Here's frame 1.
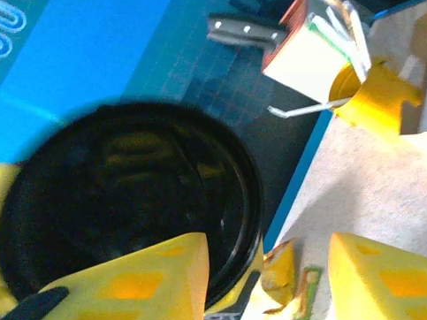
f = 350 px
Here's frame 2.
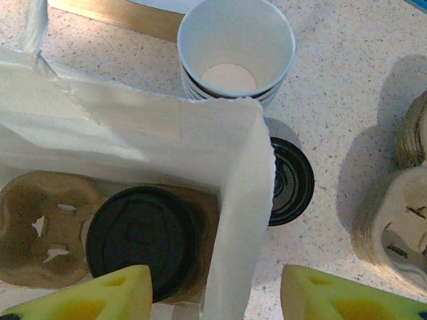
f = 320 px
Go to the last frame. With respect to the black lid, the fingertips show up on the right side of the frame.
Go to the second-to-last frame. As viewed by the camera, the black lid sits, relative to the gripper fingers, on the left.
